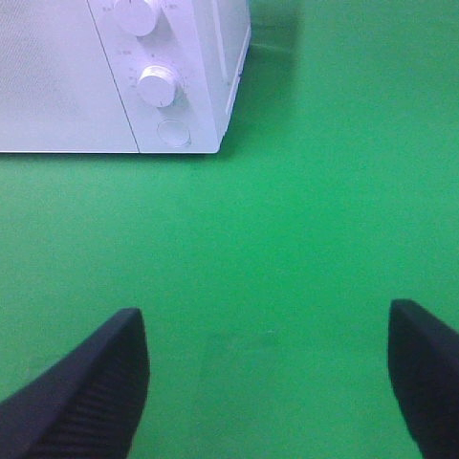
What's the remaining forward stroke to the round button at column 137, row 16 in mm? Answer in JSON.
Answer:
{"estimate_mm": 337}
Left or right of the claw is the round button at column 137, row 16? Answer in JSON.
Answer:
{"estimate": "left"}
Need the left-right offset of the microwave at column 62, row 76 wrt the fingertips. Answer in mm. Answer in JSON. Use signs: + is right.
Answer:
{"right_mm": -186}
